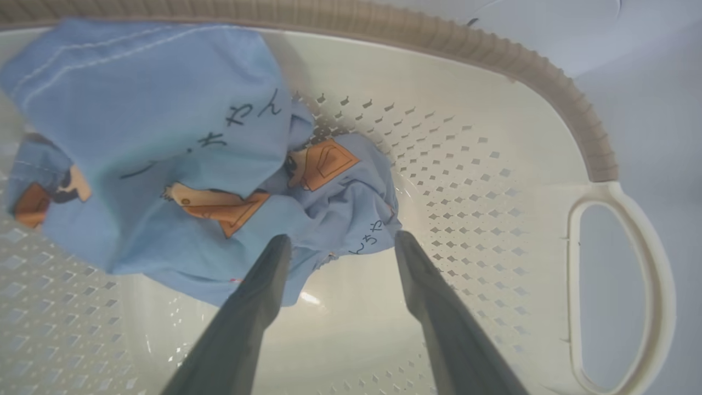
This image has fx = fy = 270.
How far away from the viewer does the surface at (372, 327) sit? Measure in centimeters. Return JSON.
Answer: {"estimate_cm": 25.4}
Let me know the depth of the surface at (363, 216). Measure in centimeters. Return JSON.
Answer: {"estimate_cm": 17.2}
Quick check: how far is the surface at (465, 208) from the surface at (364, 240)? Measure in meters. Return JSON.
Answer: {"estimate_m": 0.096}
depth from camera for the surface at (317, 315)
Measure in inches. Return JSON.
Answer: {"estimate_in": 9.6}
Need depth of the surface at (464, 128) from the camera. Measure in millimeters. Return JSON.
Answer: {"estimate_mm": 154}
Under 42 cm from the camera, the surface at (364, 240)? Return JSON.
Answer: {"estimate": true}
